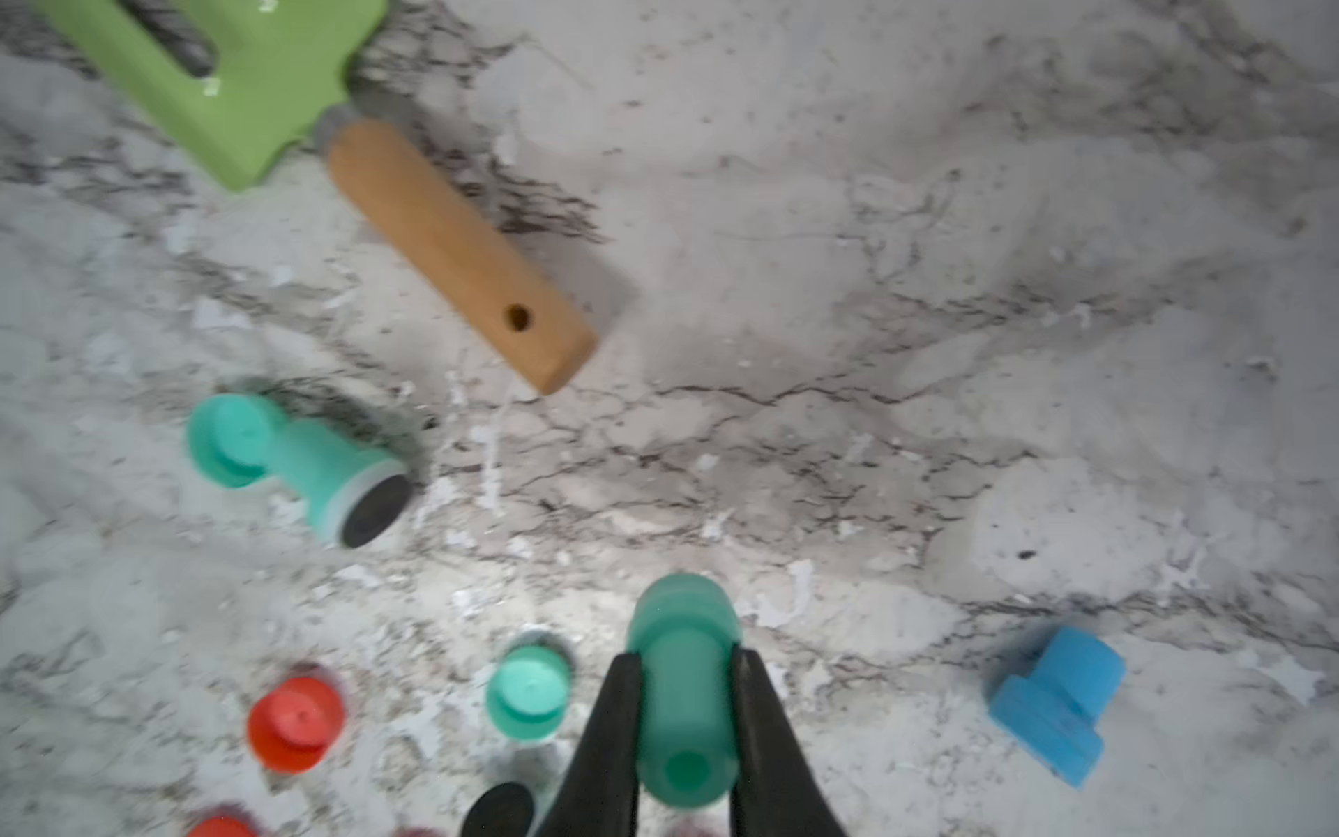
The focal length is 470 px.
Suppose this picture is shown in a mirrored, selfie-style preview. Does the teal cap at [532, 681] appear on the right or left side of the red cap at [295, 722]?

left

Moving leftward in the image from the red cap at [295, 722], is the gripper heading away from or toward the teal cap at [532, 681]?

away from

